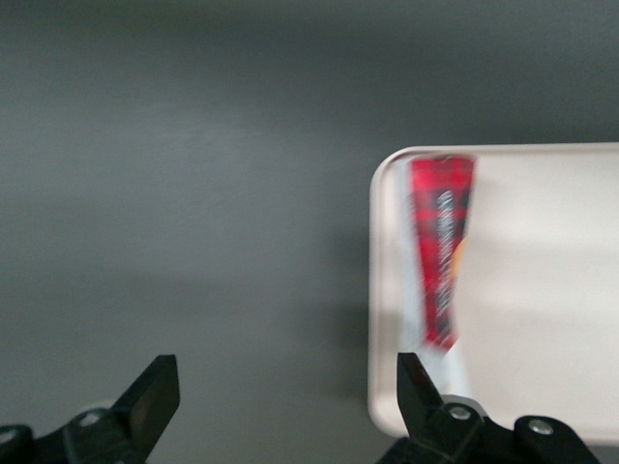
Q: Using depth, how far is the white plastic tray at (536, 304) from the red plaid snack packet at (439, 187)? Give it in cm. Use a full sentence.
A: In the real scene, the white plastic tray at (536, 304) and the red plaid snack packet at (439, 187) are separated by 18.4 cm, point to point.
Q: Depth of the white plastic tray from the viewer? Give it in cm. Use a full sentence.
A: The distance between the lens and the white plastic tray is 33.0 cm.
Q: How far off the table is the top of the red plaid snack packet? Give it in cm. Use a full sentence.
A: The top of the red plaid snack packet is 10.3 cm above the table.
